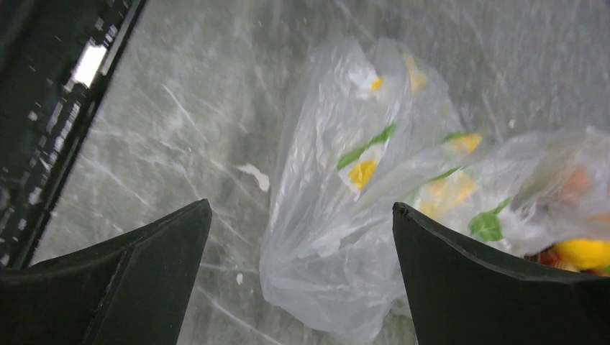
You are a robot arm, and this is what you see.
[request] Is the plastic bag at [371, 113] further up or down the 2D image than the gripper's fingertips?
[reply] up
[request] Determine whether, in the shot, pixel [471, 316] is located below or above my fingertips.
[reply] below
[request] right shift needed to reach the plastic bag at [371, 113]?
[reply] yes
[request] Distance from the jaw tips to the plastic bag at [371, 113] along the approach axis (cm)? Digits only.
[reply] 5.7
